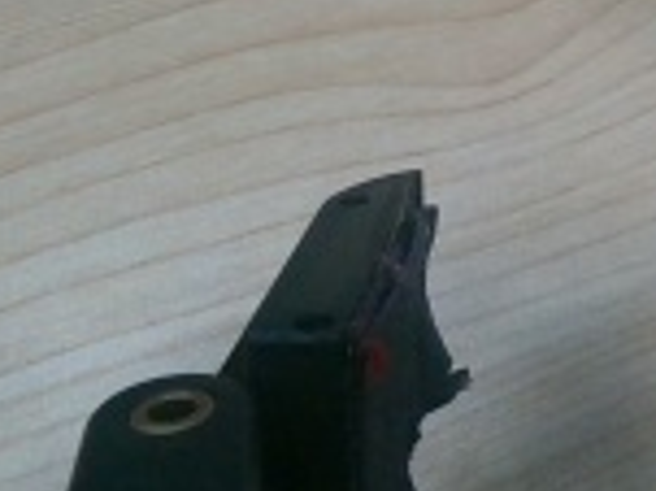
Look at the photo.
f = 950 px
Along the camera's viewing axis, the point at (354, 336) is 76 millimetres out.
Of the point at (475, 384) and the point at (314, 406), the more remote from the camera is the point at (475, 384).
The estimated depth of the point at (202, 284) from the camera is 151 millimetres.
